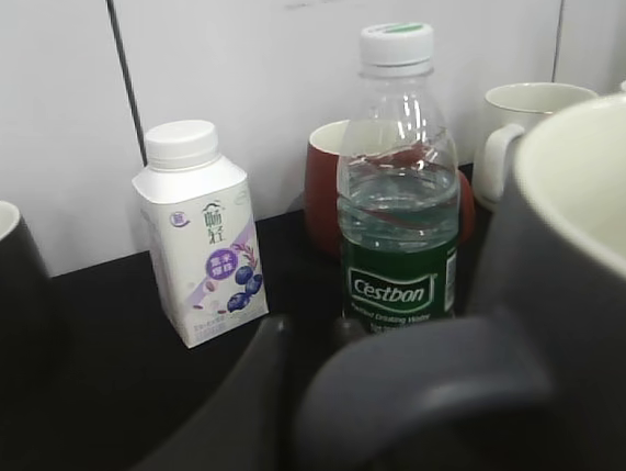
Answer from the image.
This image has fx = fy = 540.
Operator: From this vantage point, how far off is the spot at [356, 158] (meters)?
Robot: Estimated at 0.246 m.
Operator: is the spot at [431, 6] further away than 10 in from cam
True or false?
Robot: True
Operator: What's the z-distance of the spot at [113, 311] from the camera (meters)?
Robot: 0.349 m.
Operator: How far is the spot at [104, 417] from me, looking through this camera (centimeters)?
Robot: About 27.2 cm from the camera.
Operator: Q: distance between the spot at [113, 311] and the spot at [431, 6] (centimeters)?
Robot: The distance is about 34.3 cm.
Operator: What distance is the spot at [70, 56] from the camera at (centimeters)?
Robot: Approximately 33.9 cm.
